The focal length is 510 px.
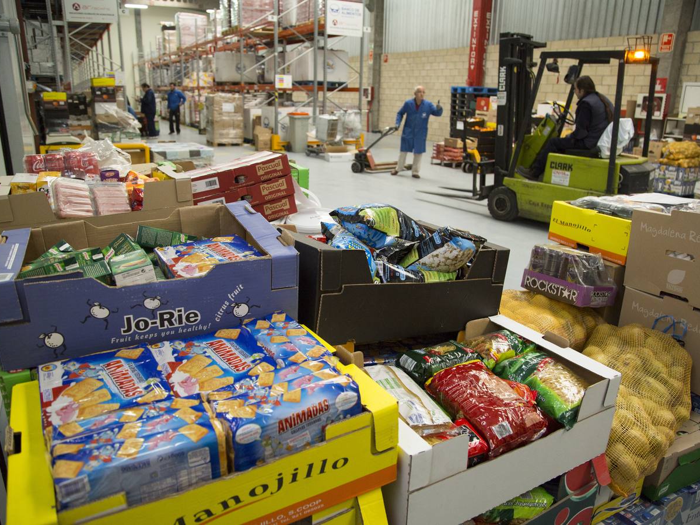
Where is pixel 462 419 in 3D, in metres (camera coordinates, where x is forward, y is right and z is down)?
(1.52, 0.33, 0.47)

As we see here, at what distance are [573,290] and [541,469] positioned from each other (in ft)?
3.62

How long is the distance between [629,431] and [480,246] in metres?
0.86

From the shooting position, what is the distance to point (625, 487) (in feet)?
6.05

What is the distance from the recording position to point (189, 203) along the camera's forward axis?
2.22m

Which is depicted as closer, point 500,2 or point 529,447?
point 529,447

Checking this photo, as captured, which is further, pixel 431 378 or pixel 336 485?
pixel 431 378

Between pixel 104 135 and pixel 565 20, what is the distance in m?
10.8

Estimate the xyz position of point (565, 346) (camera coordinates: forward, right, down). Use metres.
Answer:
(1.88, 0.79, 0.31)

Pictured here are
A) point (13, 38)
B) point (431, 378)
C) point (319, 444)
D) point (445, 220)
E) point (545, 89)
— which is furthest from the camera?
point (545, 89)

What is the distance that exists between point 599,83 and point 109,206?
40.9 feet

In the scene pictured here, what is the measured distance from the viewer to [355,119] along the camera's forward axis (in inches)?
483

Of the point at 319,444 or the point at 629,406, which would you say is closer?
the point at 319,444

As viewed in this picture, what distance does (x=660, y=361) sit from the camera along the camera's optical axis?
218 centimetres

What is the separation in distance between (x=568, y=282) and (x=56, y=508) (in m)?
2.20

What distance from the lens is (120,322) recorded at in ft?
4.19

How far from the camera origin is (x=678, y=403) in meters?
2.14

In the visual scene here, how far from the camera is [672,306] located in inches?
91.8

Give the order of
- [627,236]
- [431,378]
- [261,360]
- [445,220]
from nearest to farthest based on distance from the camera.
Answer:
[261,360] < [431,378] < [627,236] < [445,220]

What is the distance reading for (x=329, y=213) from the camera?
8.25 ft

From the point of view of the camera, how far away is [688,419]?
2.22 meters

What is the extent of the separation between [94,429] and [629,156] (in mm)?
7204

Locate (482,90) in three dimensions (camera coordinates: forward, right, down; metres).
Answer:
(11.14, 2.89, -3.75)
